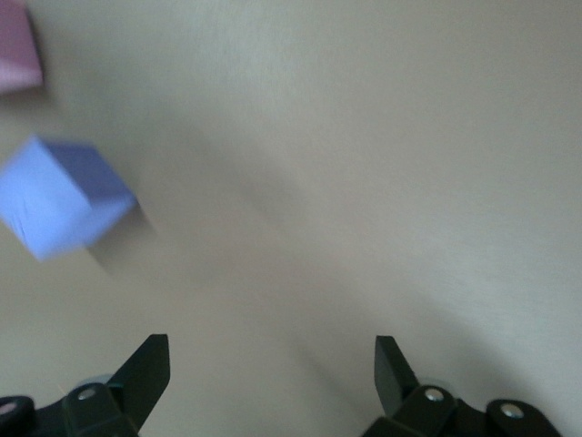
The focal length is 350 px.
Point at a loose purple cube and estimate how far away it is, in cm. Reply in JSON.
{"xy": [59, 196], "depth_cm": 23.9}
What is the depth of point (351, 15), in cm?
26.1
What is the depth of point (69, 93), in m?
0.29
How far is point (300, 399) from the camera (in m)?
0.31
